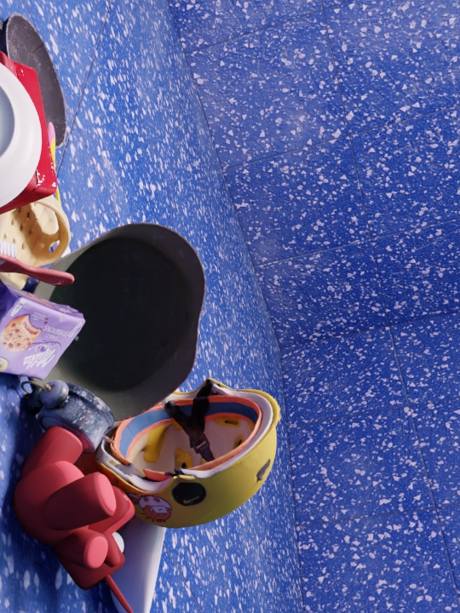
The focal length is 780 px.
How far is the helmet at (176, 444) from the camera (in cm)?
101.1
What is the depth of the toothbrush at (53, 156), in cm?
114.8
